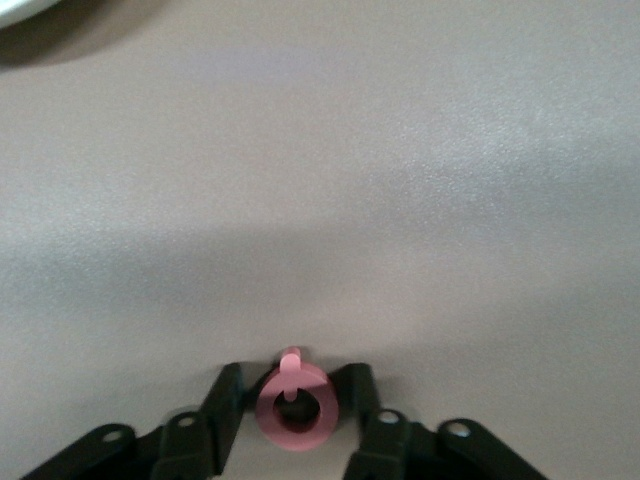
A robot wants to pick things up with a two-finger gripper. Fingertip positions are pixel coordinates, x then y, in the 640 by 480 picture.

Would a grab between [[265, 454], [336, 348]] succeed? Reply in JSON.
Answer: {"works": true}

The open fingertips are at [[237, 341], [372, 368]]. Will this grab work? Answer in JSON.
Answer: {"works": false, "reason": "slips"}

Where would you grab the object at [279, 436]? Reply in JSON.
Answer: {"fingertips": [[230, 392], [365, 411]]}

